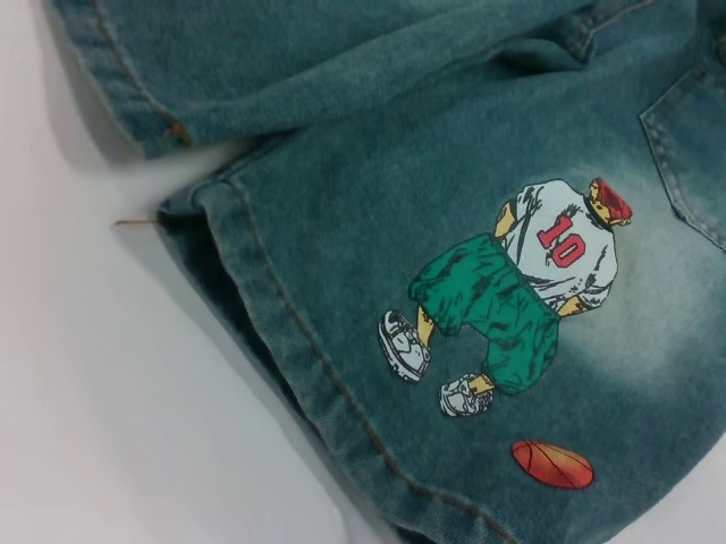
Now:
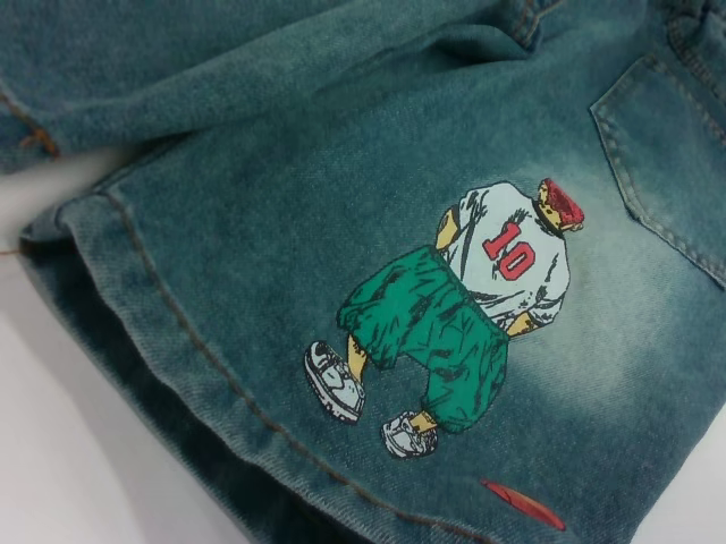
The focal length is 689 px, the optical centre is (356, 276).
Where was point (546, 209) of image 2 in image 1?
[596, 205]
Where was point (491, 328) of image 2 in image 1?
[544, 308]
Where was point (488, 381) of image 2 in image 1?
[541, 353]
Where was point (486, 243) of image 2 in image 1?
[540, 233]
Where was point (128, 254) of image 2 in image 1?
[245, 233]
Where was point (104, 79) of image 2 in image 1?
[220, 85]
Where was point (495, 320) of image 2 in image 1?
[547, 301]
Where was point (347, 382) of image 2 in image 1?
[414, 347]
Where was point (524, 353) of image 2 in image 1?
[574, 331]
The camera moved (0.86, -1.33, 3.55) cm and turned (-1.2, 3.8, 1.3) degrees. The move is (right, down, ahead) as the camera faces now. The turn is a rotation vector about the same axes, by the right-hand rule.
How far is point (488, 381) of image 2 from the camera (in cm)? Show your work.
In image 1: (541, 353)
Lens distortion: small
Corrected for the turn = (541, 353) rotated by (1.2, -3.8, -1.3) degrees = (494, 334)
Parallax in y = 334 − 381 = -47 px
Pixels from centre = 334 − 276 = 58 px
Depth = (focal length × move down − pixels from centre × move ahead) ÷ parallax = (689 × (-1.33) − 58 × 3.55) ÷ (-47) = (-916.37 − 205.9) ÷ (-47) = -1122.27 ÷ (-47) = 23.9 cm
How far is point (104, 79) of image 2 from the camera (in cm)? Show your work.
In image 1: (220, 85)
Lens distortion: small
Corrected for the turn = (220, 85) rotated by (1.2, -3.8, -1.3) degrees = (166, 70)
Parallax in x = 166 − 104 = 62 px
Pixels from centre = 166 − 356 = -190 px
Depth = (focal length × move right − pixels from centre × move ahead) ÷ parallax = (689 × 0.86 − (-190) × 3.55) ÷ 62 = (592.54 − (-674.5)) ÷ 62 = 1267.04 ÷ 62 = 20.4 cm
